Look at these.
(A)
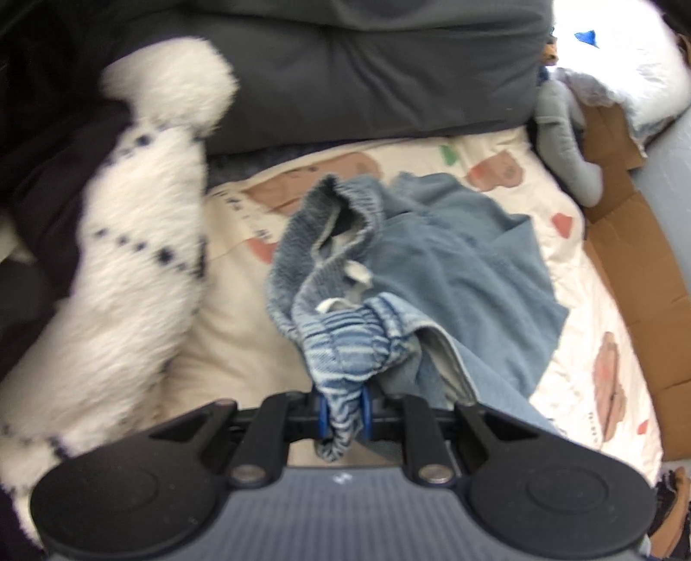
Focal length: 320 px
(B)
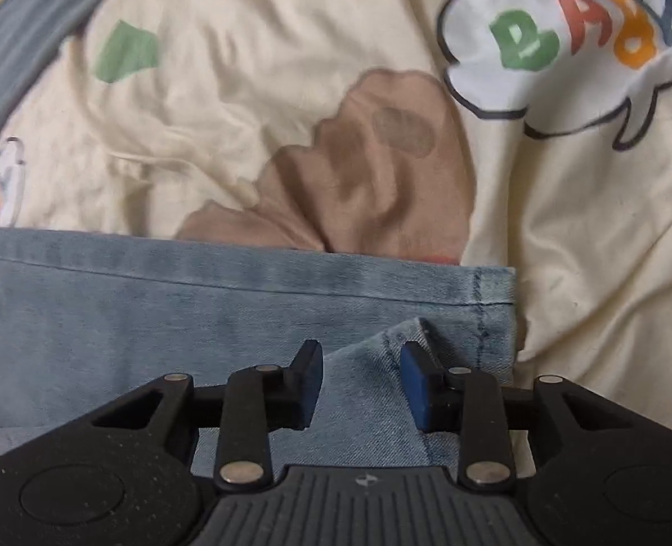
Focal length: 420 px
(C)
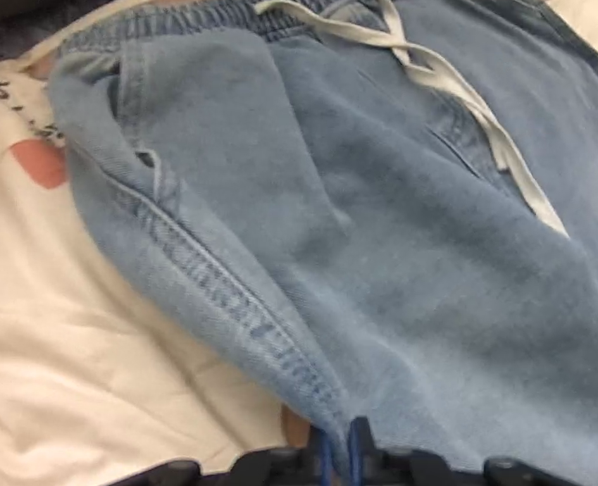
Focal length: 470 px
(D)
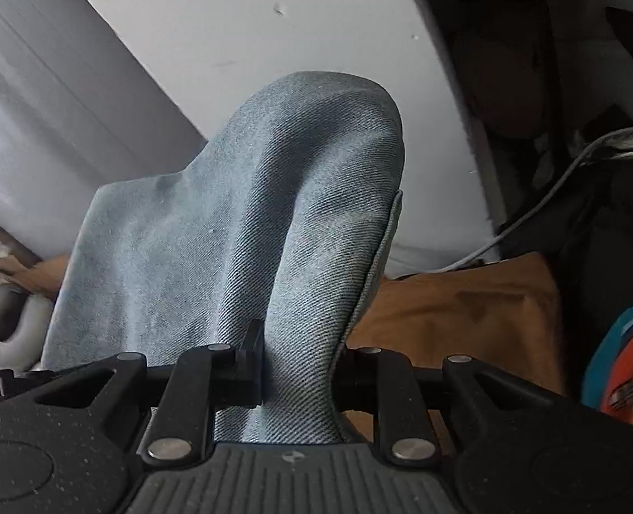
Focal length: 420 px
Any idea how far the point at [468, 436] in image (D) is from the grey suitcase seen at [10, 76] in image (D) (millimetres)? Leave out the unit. 772
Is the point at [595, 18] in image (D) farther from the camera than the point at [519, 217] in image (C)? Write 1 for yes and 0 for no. 1
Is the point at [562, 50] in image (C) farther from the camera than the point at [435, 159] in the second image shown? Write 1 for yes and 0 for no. 1
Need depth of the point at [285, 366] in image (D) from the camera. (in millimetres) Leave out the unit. 102
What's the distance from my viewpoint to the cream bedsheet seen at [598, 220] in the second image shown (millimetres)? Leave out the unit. 208
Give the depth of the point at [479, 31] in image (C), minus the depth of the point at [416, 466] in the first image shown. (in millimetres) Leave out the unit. 291
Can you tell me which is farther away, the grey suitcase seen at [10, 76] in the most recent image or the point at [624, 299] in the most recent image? grey suitcase seen at [10, 76] in the most recent image
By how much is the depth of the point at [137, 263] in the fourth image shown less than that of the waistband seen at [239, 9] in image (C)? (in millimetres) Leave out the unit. 112
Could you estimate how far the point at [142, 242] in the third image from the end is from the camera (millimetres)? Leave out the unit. 253
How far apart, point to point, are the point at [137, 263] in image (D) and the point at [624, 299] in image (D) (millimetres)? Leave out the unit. 427
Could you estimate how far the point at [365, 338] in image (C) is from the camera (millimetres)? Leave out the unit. 219
